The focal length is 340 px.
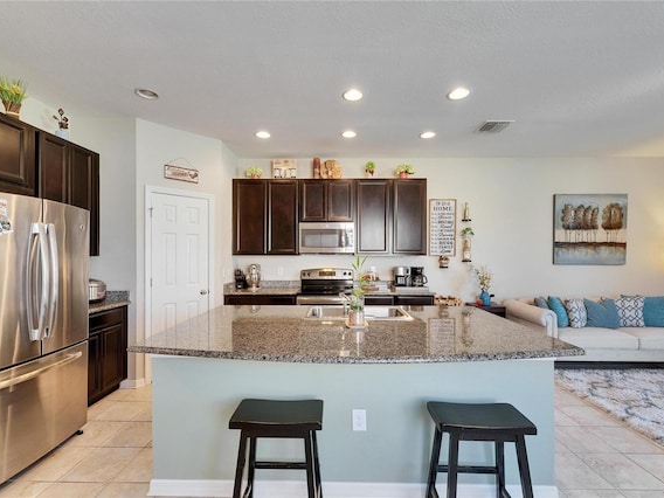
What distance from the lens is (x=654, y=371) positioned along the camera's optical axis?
153 inches

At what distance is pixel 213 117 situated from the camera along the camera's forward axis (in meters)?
3.31

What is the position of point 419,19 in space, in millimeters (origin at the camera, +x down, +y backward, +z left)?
(-1289, -1921, -487)

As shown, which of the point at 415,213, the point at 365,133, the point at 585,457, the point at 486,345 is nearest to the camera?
the point at 486,345

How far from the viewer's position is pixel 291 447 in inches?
74.1

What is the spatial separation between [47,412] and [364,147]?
3.88 m

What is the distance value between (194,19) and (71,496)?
2.77 m

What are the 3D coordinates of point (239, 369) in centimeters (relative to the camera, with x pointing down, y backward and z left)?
(67, -188, 52)

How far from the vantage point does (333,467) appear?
188cm

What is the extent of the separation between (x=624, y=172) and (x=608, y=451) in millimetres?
4089

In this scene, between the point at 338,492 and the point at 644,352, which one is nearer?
the point at 338,492

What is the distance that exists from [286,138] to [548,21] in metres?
2.63

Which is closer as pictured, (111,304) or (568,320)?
(111,304)

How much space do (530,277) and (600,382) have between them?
1.61 metres

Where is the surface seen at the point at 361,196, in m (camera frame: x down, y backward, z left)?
(-0.68, -4.46, -0.39)

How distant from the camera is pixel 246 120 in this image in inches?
133

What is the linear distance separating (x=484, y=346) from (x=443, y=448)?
2.15ft

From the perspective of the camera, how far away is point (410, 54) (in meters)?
2.26

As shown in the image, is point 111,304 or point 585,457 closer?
point 585,457

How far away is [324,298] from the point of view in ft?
13.4

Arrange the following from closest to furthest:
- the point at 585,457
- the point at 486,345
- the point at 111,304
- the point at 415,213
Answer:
the point at 486,345
the point at 585,457
the point at 111,304
the point at 415,213

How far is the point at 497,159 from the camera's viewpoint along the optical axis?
4.83 metres

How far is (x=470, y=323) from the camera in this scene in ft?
7.39
